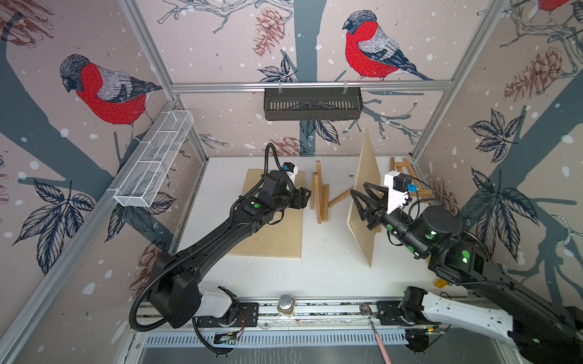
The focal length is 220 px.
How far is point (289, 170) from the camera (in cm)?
70.2
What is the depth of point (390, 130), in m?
1.151
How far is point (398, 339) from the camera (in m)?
0.706
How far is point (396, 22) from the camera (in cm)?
79.9
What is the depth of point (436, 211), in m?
0.417
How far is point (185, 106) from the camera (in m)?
1.028
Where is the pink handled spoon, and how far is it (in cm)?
(364, 308), 77.3 cm
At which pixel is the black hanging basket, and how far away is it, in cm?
(334, 103), 95.4 cm
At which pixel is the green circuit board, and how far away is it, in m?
(232, 338), 0.711 m
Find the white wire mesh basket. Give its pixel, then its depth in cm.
(139, 187), 71.1 cm
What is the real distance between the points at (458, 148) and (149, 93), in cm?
126.1
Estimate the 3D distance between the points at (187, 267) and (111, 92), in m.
0.623
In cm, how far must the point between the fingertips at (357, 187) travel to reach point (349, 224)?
11.7
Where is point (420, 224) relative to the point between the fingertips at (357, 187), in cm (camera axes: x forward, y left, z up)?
-15.5, -7.8, -6.0
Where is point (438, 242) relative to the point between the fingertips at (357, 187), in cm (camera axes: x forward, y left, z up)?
-15.0, -11.5, -9.7
